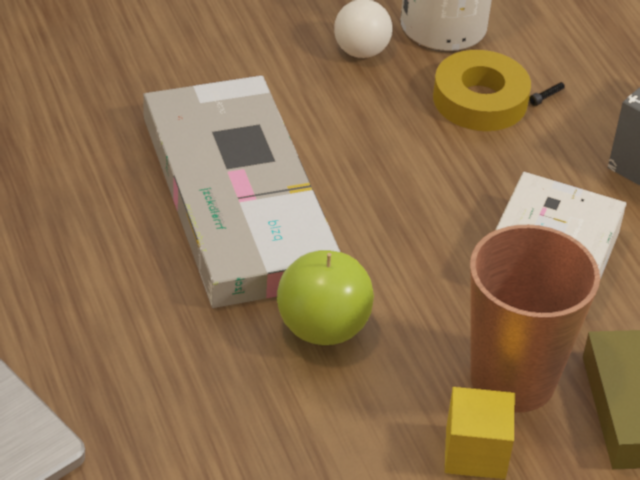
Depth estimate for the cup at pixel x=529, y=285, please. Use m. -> approx. 1.13 m
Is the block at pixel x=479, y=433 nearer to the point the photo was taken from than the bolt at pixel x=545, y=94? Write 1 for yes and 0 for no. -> 1
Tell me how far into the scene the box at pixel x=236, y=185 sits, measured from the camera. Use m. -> approx. 1.22 m
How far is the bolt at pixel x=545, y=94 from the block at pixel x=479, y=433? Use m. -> approx. 0.36 m
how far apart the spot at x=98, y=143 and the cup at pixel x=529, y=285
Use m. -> approx. 0.34 m
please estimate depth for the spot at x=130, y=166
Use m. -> approx. 1.26 m
